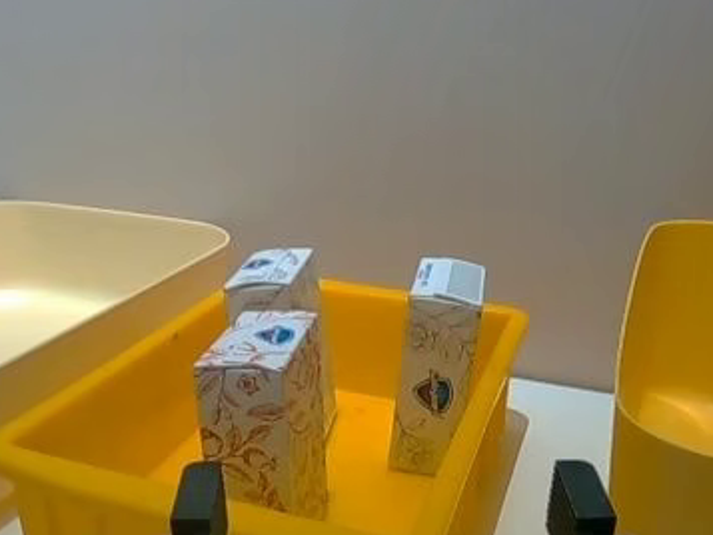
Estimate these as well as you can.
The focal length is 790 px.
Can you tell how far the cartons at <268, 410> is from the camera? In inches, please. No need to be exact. Its depth is about 12 in.
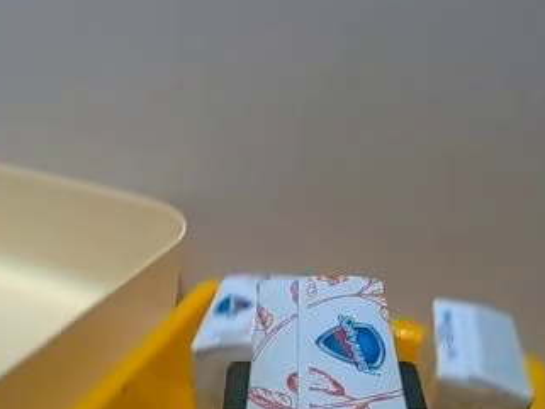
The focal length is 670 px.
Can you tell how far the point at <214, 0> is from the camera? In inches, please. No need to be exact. Its depth is about 15 in.
